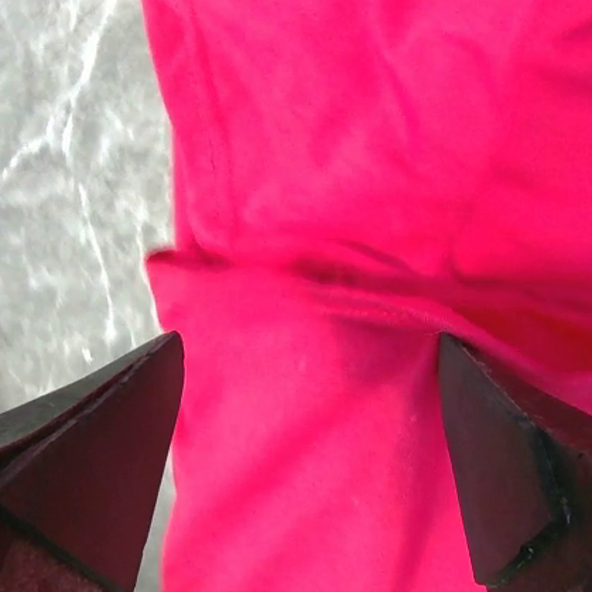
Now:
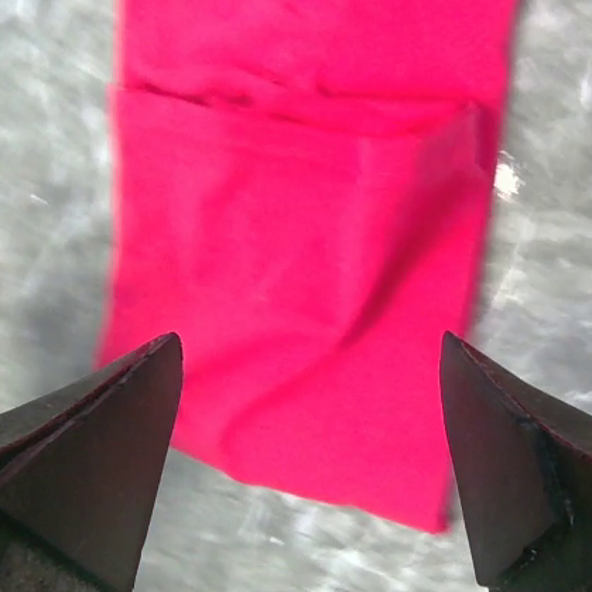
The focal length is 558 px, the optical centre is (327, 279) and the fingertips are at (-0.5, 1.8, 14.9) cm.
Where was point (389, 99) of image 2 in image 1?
[549, 293]
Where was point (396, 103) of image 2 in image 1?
[564, 300]
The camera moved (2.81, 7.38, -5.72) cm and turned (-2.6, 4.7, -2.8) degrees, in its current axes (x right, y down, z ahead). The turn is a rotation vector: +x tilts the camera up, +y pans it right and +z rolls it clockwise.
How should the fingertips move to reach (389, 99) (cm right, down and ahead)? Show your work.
In image 1: (549, 293)
Lens distortion: small
With the camera's turn undone = (549, 293) rotated by (2.6, -4.7, 2.8) degrees = (497, 277)
Parallax in y = 277 - 99 = 178 px
Pixels from centre = 277 - 279 = -2 px
Depth = (focal length * move down - pixels from centre * move ahead) / parallax = (558 * 7.38 - (-2) * (-5.72)) / 178 = (4118.04 - 11.44) / 178 = 4106.6 / 178 = 23.1 cm
Right of the camera = (x - centre x) * depth / focal length = (389 - 327) * 23.1 / 558 = 2.6 cm
Down from the camera = (y - centre y) * depth / focal length = (99 - 279) * 23.1 / 558 = -7.5 cm
Offset = (right, down, depth) - fingertips = (2.6, -7.5, 23.1) - (-0.5, 1.8, 14.9) = (3.1, -9.3, 8.2) cm
Would closing now pinch that exact spot? no
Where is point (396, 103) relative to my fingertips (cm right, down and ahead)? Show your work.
In image 1: (564, 300)
Lens distortion: small
With the camera's turn undone = (564, 300) rotated by (2.6, -4.7, 2.8) degrees = (511, 285)
Parallax in y = 285 - 103 = 182 px
Pixels from centre = 285 - 279 = 6 px
Depth = (focal length * move down - pixels from centre * move ahead) / parallax = (558 * 7.38 - 6 * (-5.72)) / 182 = (4118.04 - (-34.32)) / 182 = 4152.36 / 182 = 22.8 cm
Right of the camera = (x - centre x) * depth / focal length = (396 - 327) * 22.8 / 558 = 2.8 cm
Down from the camera = (y - centre y) * depth / focal length = (103 - 279) * 22.8 / 558 = -7.2 cm
Offset = (right, down, depth) - fingertips = (2.8, -7.2, 22.8) - (-0.5, 1.8, 14.9) = (3.3, -9.0, 7.9) cm
Would closing now pinch that exact spot? no
